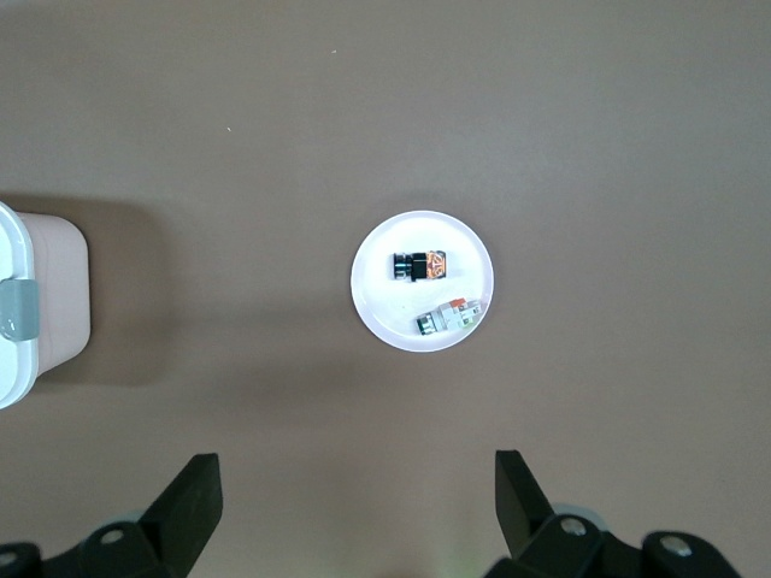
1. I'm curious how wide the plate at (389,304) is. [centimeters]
18.6 cm
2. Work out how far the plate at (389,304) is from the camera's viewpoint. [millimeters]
626 mm
